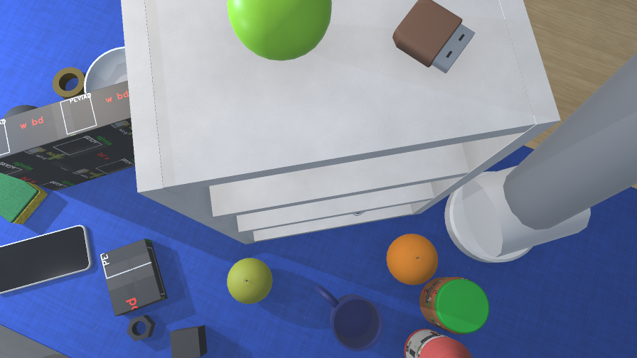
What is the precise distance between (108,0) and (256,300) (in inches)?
23.02

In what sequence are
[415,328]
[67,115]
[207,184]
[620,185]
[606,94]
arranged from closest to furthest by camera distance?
[207,184]
[606,94]
[620,185]
[67,115]
[415,328]

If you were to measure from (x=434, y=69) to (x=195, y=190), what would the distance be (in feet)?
0.68

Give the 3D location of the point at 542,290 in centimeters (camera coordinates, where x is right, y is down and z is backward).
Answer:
(33.7, 16.9, -67.1)

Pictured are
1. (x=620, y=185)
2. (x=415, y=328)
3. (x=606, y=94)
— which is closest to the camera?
(x=606, y=94)

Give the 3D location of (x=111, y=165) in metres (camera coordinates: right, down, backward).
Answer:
(-0.317, -0.021, -0.683)

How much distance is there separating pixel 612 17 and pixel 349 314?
1.86 meters

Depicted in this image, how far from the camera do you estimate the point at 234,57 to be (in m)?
0.30

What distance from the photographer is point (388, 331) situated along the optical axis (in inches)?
25.96

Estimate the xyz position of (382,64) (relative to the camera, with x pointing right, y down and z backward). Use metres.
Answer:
(0.043, -0.077, -0.301)

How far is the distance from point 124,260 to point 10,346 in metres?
0.54

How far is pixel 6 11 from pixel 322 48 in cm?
75.6

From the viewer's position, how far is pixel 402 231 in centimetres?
69.2

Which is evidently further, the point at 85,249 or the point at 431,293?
the point at 85,249

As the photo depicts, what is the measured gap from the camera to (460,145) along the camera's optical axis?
0.43 m

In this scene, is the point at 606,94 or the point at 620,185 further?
the point at 620,185

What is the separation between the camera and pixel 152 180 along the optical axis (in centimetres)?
28.3

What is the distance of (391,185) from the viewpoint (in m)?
0.42

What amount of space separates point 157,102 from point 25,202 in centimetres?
51.6

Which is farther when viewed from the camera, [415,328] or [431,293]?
[415,328]

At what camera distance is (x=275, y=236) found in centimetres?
67.5

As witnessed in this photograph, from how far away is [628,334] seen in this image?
657 mm

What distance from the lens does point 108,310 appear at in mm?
668
